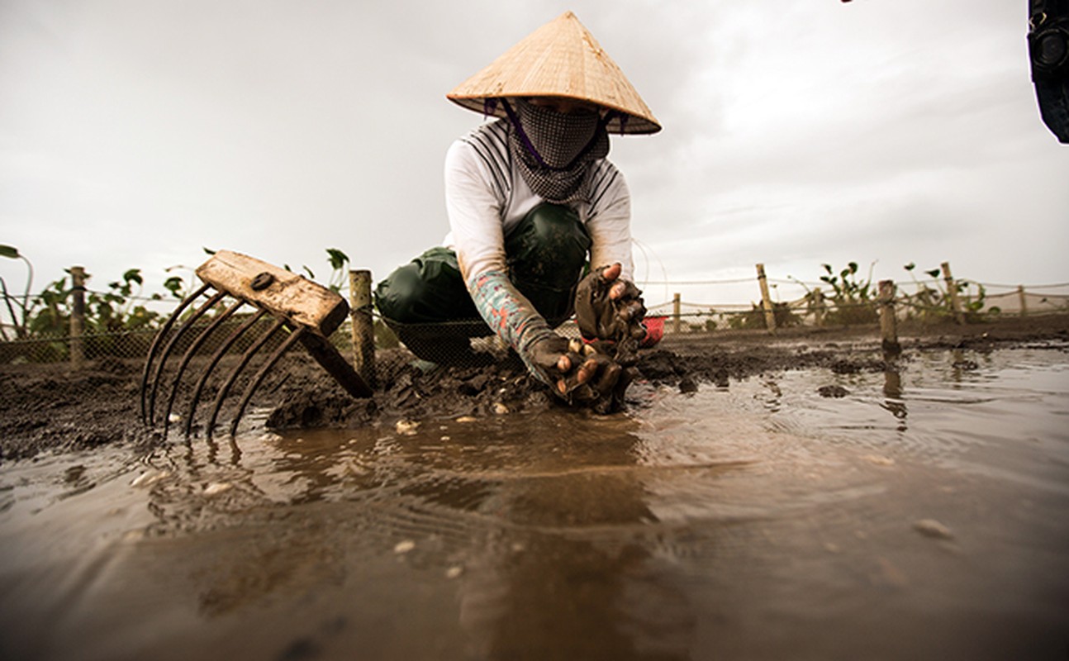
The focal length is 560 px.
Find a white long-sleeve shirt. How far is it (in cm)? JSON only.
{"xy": [511, 199], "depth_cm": 121.7}
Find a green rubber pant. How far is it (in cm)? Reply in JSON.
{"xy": [450, 298], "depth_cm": 135.9}
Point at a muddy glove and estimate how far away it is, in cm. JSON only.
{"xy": [548, 347], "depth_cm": 90.0}
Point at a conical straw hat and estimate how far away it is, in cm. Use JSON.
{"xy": [559, 76], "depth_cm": 104.5}
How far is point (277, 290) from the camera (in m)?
0.933
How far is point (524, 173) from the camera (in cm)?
120.0
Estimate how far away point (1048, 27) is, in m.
1.427
